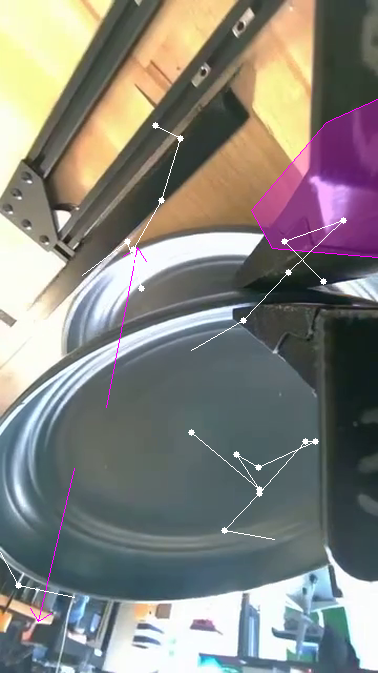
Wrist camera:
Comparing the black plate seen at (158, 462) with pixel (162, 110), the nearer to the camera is the black plate seen at (158, 462).
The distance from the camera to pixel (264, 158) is 136 mm.
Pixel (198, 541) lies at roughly 206 mm from the camera.
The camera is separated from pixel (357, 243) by 61 mm.
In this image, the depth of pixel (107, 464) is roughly 176 mm.
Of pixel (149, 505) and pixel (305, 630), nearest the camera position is pixel (149, 505).
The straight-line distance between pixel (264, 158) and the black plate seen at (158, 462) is 155 mm.
